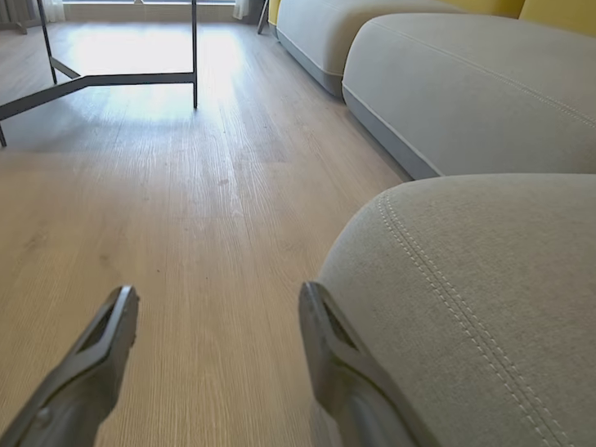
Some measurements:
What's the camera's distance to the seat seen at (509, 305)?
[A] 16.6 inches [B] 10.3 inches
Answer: B
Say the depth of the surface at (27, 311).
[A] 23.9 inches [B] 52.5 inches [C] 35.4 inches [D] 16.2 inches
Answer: A
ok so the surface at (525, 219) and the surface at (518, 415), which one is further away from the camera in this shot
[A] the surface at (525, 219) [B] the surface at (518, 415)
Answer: A
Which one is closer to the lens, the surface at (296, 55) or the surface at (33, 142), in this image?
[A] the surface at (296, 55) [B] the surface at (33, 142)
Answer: B
